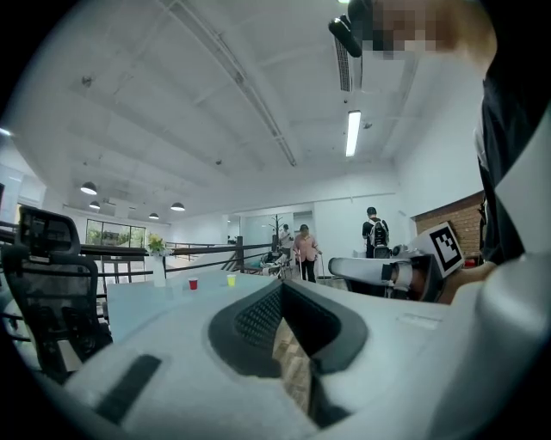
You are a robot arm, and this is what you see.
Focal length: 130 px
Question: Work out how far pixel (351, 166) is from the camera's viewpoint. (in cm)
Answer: About 330 centimeters

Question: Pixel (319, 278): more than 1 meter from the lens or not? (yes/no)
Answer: Yes

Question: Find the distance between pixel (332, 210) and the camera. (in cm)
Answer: About 340 centimeters

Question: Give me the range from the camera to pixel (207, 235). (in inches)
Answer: About 189 inches

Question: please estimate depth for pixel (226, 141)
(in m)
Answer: About 3.00 meters

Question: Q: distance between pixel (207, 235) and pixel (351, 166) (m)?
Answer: About 5.63 meters

